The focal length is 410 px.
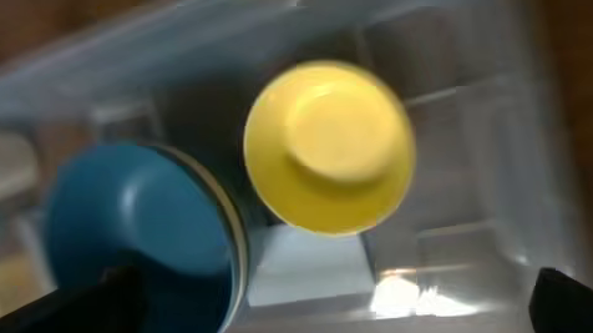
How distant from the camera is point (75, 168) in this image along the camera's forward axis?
0.33m

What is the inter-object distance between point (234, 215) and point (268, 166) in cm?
4.7

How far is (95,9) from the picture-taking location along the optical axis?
40.3cm

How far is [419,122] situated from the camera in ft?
1.02

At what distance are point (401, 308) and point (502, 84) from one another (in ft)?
0.67

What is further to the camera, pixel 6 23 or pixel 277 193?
pixel 6 23

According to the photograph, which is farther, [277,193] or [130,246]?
[130,246]

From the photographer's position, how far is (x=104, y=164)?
13.20 inches

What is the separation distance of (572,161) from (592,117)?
0.03 meters

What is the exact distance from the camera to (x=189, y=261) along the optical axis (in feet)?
1.24

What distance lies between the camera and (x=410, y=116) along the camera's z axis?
0.31m

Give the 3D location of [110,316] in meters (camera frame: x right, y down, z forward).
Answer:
(-0.038, 0.031, 0.089)

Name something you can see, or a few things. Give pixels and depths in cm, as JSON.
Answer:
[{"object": "blue bowl", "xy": [142, 237], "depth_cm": 38.2}, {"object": "yellow bowl", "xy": [329, 150], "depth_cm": 32.4}]

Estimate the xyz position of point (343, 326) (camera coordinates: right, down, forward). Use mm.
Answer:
(43, 144, 370)

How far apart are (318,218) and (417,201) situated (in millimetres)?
84

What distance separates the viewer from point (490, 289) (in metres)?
0.32

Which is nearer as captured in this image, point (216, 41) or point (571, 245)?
point (571, 245)

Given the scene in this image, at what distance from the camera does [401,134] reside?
0.29m
